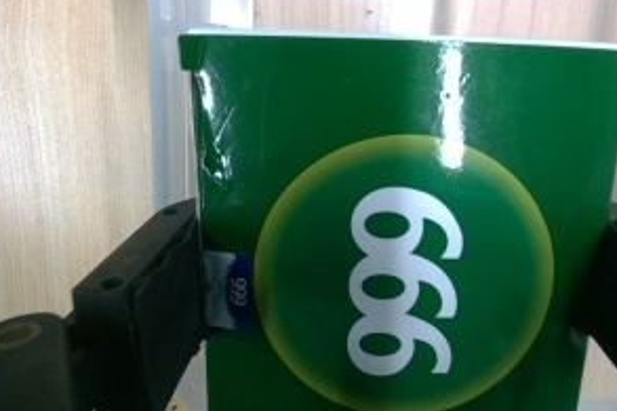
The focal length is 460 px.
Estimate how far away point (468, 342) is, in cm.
8.3
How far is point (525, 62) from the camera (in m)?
0.07
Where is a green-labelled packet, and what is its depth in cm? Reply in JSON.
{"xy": [407, 157], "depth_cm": 7.7}
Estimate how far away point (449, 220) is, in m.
0.08
